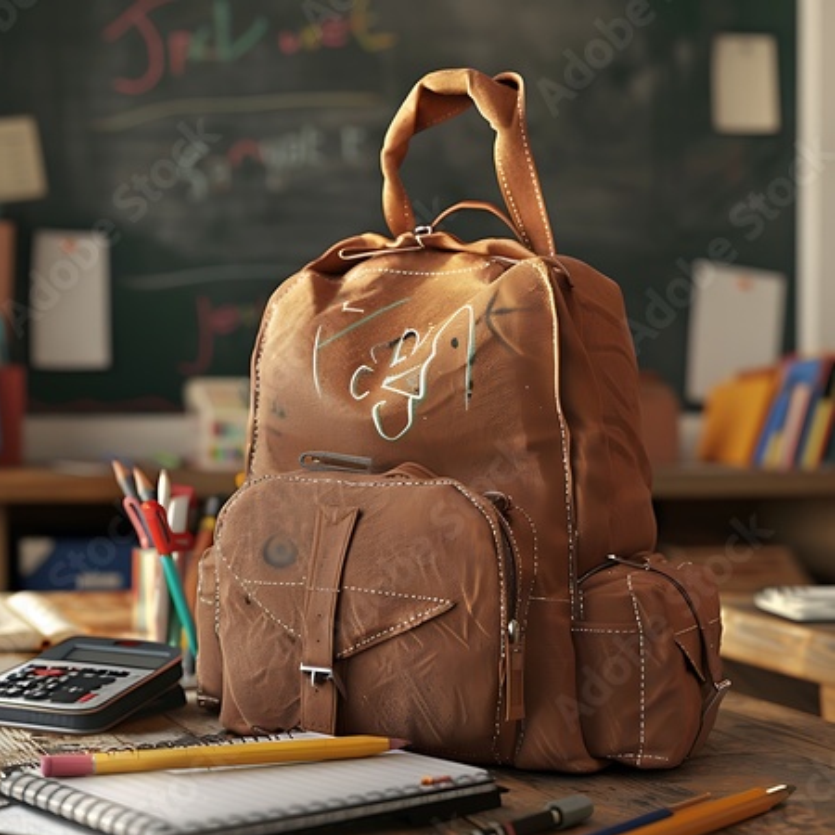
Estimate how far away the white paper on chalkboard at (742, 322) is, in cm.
383.0
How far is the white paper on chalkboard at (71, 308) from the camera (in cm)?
344.1
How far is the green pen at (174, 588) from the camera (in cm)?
133.3
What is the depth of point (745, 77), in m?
3.857
